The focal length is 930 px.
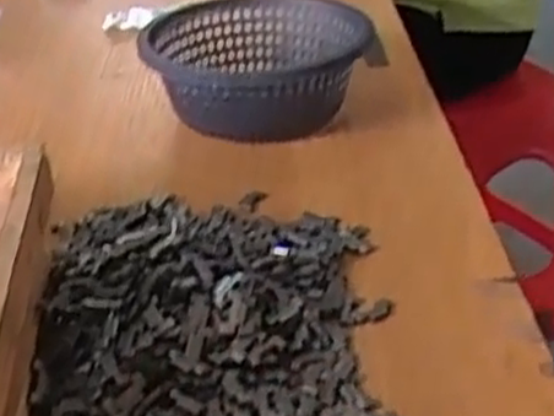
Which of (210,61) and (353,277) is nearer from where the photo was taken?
(353,277)

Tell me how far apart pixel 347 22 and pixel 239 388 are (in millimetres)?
381

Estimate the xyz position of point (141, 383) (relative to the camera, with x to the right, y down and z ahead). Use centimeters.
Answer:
(-6.3, 8.2, 43.1)

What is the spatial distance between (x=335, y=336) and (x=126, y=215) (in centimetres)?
16.3

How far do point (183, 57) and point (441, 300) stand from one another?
353 mm

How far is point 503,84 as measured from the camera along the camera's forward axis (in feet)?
4.619

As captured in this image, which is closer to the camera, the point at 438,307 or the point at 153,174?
the point at 438,307

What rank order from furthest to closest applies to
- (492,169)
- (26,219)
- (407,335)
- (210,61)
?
(492,169)
(210,61)
(407,335)
(26,219)

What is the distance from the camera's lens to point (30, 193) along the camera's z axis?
0.442 m

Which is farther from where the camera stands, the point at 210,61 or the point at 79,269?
the point at 210,61

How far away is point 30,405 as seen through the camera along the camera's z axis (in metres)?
0.418

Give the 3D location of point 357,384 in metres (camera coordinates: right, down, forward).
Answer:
(0.038, 0.085, 0.448)

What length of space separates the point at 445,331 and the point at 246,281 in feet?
0.345

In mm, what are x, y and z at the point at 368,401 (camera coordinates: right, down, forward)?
(42, 90, 435)

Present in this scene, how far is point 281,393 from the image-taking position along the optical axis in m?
0.438

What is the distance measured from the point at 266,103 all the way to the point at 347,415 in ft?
0.935

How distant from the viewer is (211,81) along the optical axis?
62.9cm

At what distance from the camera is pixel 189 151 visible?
667 millimetres

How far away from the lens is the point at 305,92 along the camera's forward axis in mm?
646

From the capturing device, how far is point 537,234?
1.688m

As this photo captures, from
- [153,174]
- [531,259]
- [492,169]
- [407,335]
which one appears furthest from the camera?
[531,259]

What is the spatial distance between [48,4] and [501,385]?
2.743ft

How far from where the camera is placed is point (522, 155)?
151.6 centimetres
